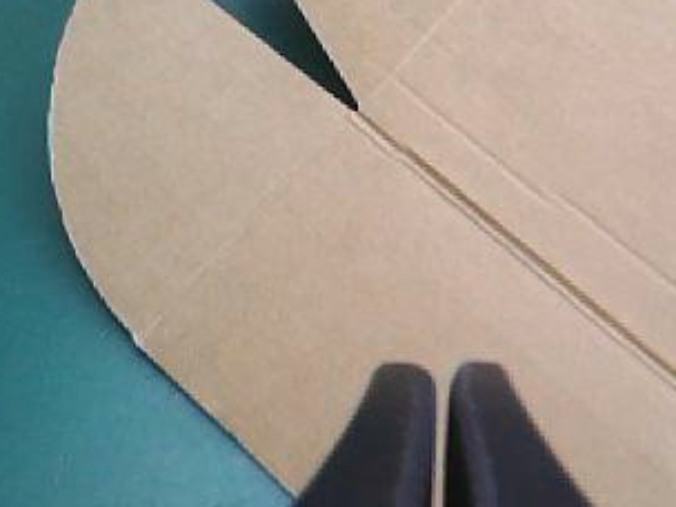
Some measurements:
Question: If I'm looking through this camera, how far away is pixel (665, 454)? A rough figure will do. Reply in plain English.
Answer: About 32 centimeters from the camera.

Question: Guess how far pixel (381, 236) is from the lens. A rough figure will do. Reply in plain English.
Answer: Looks like 34 centimeters.

Question: I want to know how far pixel (408, 399) is from the camera. A rough figure will do. Reply in plain English.
Answer: About 11 centimeters.

Question: How far into the scene is pixel (670, 488), counting from the camera? A rough figure will do. Reply in plain English.
Answer: 32 centimeters.

Question: What distance separates pixel (670, 488) from pixel (374, 261)? A rough figure will do. Reply in plain English.
Answer: Roughly 11 centimeters in a straight line.

Question: Depth reading at pixel (405, 274)? A rough figure will do. Reply in plain English.
Answer: Pixel (405, 274) sits about 34 centimeters away.

